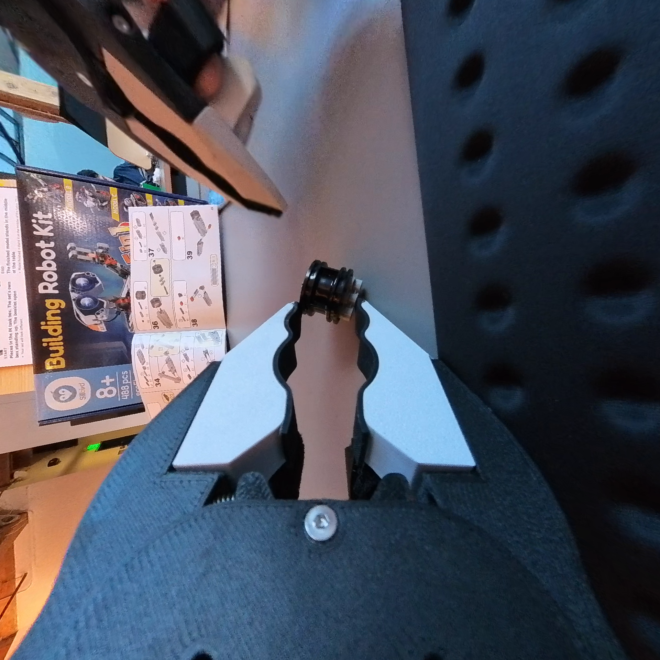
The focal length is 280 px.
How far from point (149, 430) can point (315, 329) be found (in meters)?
0.138

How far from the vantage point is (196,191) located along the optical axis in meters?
0.577

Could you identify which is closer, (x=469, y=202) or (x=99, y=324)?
(x=469, y=202)

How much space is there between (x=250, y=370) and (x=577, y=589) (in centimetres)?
8.6

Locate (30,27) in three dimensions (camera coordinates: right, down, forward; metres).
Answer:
(-0.137, -0.138, 0.127)

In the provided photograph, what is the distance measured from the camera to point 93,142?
3.408 metres

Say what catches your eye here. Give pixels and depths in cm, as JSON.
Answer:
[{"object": "dark blue kit box", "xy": [81, 285], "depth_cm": 36.8}, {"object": "dark studded panel", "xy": [553, 250], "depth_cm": 6.5}, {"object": "open instruction booklet", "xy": [178, 271], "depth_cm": 40.1}]

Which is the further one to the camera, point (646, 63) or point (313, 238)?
point (313, 238)

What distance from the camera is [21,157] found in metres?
3.401

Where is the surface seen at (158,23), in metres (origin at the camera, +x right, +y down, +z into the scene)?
(-0.077, -0.137, 0.124)

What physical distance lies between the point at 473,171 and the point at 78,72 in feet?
0.645

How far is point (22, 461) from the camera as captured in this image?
4.648 metres

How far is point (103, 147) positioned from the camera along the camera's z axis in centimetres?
345.7

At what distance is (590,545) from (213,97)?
0.227 meters

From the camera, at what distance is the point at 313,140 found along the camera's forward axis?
187 mm

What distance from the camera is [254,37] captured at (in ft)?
0.860

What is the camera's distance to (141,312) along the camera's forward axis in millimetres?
394

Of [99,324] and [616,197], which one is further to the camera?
[99,324]
